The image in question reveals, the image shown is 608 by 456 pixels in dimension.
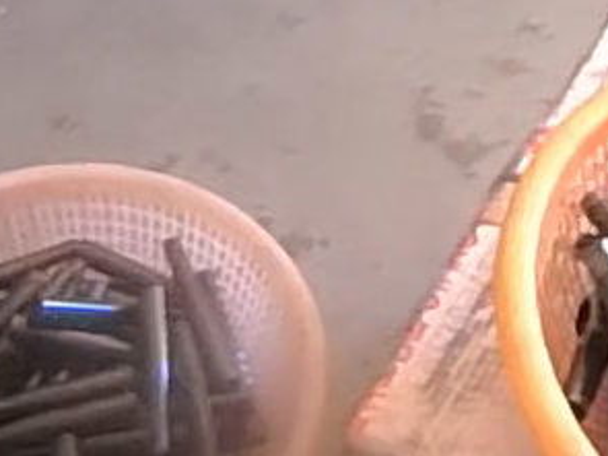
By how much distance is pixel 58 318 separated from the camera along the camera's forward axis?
104.7cm

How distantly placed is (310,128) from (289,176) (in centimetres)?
7.5

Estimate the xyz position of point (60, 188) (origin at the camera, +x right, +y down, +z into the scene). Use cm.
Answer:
(-20.7, -3.3, 110.7)

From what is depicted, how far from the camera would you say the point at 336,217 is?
1.214 m

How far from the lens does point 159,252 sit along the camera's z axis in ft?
3.638

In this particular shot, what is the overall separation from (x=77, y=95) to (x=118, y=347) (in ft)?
1.276

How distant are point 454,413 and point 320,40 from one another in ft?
2.336

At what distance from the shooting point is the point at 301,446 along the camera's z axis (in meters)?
0.966

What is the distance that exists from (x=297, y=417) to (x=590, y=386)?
329 mm

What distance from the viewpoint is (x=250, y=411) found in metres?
1.051

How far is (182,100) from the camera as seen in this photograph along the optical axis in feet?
4.424

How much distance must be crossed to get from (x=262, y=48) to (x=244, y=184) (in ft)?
0.680

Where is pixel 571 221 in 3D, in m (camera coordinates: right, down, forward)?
(0.145, -0.003, 0.729)

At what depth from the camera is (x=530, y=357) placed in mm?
623

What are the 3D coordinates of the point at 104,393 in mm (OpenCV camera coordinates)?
(-155, 128, 1009)

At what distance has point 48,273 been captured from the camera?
3.500 feet

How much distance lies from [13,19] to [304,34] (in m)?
0.316

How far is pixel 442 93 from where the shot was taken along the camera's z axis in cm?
131.7
